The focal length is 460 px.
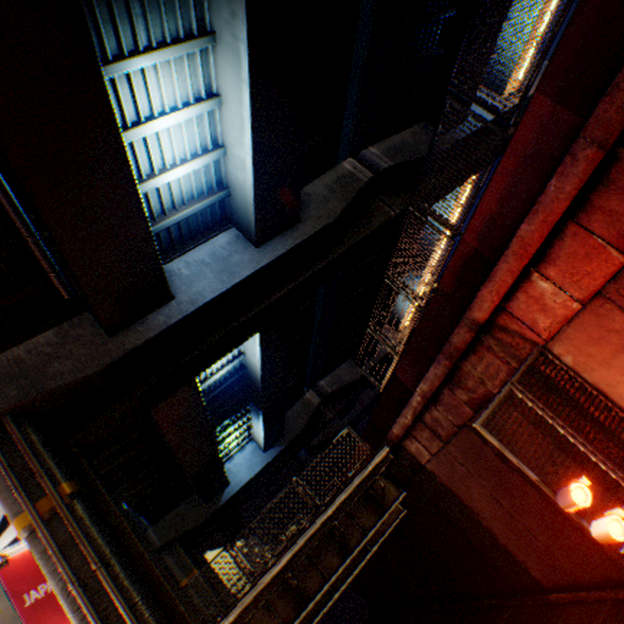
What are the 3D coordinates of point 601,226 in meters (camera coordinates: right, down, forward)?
(3.96, -1.17, 5.87)

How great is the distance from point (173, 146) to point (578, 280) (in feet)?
36.1

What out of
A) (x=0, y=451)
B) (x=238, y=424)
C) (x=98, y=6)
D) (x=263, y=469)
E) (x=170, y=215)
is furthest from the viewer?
(x=263, y=469)

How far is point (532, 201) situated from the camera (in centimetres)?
667

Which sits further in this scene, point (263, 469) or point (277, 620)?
point (263, 469)

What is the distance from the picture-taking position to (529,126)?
6.01 m

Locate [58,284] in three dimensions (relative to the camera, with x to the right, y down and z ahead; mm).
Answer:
(-6479, -789, 12576)

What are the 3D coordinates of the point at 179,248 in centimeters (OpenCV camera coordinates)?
(-452, -228, 1632)

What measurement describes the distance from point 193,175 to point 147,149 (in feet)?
6.13

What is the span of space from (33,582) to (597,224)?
87.3ft

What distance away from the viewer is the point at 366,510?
1698 cm

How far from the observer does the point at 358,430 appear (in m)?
79.1

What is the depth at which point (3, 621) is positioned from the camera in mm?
21271

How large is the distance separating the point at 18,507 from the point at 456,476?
37.7ft

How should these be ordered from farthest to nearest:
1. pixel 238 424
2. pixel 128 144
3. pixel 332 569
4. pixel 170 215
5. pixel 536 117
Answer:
pixel 238 424, pixel 332 569, pixel 170 215, pixel 128 144, pixel 536 117

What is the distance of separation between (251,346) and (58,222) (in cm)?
1457

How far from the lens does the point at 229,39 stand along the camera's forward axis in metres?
10.7

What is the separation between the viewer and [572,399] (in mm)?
8306

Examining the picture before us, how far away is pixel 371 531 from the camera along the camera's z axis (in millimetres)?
16528

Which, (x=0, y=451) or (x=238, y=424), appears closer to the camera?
(x=0, y=451)

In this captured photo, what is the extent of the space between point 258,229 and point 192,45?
6.38 metres

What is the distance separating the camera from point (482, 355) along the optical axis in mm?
9491

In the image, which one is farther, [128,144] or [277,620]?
[277,620]
